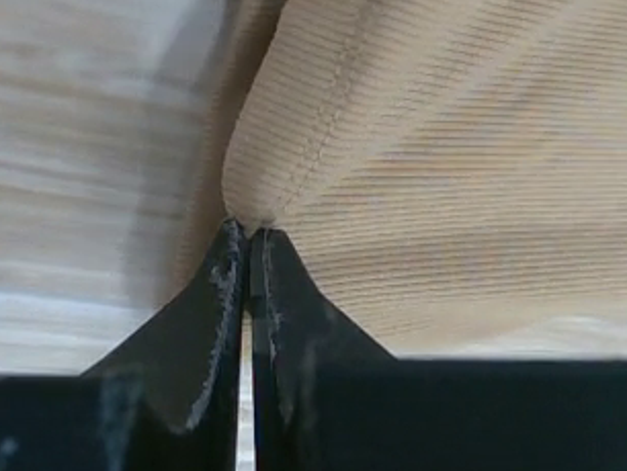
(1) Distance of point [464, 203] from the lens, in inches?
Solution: Point [464, 203] sits about 7.6 in away.
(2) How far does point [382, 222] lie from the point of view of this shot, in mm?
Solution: Point [382, 222] sits about 185 mm away.
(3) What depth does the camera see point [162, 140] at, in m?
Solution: About 0.160 m.
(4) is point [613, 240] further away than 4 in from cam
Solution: Yes
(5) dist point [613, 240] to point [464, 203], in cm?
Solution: About 5.3 cm, straight-line.
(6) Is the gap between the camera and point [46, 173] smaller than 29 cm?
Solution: Yes
